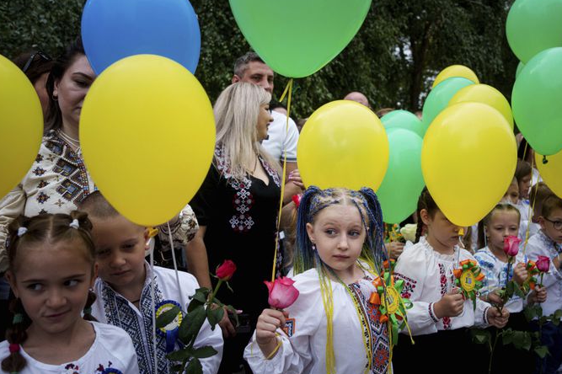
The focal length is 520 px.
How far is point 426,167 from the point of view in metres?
2.68

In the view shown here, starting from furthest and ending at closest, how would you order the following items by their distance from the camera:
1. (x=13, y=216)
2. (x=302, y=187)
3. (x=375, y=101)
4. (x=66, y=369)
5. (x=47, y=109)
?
(x=375, y=101) → (x=302, y=187) → (x=47, y=109) → (x=13, y=216) → (x=66, y=369)

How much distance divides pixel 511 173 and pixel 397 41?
9.11 meters

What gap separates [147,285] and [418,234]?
1.83 metres

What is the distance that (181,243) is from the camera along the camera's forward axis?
2340 millimetres

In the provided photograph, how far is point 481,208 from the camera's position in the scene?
253 centimetres

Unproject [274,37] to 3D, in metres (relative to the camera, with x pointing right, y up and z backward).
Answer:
(-0.03, 0.63, -2.20)

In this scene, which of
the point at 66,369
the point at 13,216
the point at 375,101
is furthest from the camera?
the point at 375,101

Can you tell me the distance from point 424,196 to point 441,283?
58 centimetres

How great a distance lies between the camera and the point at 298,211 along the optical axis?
7.75 feet

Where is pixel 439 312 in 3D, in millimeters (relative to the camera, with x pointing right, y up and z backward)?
(750, -596, -2417)

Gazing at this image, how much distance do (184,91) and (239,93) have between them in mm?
1290

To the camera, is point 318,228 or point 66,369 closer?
point 66,369

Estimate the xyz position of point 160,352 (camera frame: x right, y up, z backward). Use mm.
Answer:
(-446, -614, -1930)

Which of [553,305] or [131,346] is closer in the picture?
[131,346]

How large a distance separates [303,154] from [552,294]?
2122 millimetres

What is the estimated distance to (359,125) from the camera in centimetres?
263

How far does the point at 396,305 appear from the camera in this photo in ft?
7.06

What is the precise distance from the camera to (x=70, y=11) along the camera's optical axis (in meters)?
7.16

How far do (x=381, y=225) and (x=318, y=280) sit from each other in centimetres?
44

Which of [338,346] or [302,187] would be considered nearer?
[338,346]

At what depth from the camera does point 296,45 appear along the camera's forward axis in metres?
2.21

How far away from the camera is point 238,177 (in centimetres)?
274
